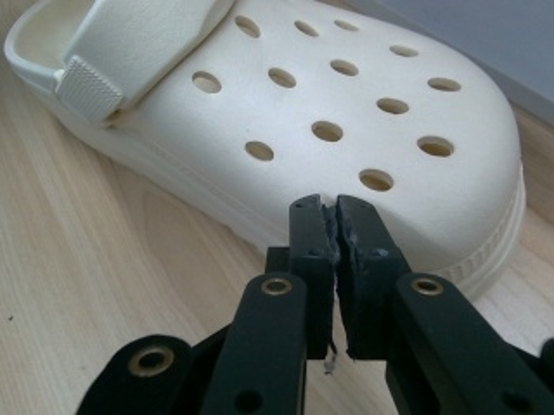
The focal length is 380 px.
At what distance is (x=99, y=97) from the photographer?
0.393 ft

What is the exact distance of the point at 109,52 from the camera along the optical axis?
0.361 feet

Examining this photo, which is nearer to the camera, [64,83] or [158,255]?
[64,83]

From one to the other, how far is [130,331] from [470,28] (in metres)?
0.221

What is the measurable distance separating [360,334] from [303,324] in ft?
0.062

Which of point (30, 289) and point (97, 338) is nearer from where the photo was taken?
point (97, 338)

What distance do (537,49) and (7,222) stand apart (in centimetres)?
29.2

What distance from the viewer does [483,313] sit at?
0.137 metres

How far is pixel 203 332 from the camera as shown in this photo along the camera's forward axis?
16.2 cm

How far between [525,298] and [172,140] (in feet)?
0.454

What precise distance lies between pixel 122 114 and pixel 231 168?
48mm

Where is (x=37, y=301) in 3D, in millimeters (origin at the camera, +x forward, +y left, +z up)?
(190, 117, -46)

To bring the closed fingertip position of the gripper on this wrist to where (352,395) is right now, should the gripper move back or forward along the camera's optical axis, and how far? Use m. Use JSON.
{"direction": "forward", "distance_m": 0.025}

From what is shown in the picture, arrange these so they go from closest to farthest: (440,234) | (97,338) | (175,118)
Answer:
(440,234) → (175,118) → (97,338)

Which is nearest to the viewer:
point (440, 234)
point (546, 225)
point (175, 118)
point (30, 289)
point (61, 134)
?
point (440, 234)

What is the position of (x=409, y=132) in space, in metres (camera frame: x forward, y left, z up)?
(0.092, -0.033, 0.019)

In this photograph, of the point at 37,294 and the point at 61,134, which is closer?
the point at 37,294

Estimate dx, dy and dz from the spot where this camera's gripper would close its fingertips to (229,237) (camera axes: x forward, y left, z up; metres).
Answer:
(0.067, 0.037, -0.008)

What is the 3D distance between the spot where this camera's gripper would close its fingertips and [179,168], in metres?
0.053

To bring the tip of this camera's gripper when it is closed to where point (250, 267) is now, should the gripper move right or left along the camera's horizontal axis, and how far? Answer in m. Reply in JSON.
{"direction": "left", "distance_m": 0.027}

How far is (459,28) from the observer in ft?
0.619

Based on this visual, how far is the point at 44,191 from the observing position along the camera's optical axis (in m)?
0.223

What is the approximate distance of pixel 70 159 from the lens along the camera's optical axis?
0.229 metres

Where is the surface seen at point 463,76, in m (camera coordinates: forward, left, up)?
(0.104, -0.053, 0.037)

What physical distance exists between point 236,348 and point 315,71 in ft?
0.273

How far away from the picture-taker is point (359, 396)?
0.136 m

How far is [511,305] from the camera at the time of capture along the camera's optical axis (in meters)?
0.136
